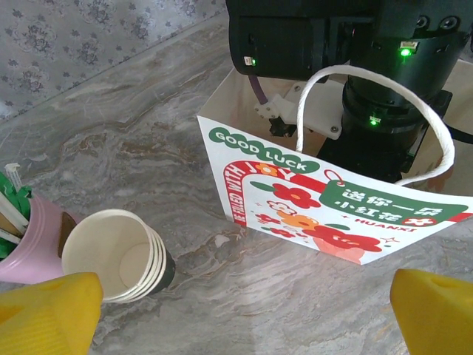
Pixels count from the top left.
> If the camera swivels sideways, in which direction, right or left, does the pink cup get centred before it is lost?
left
> From the camera's view, which way should the gripper move to reach the pink cup: right or left?
left
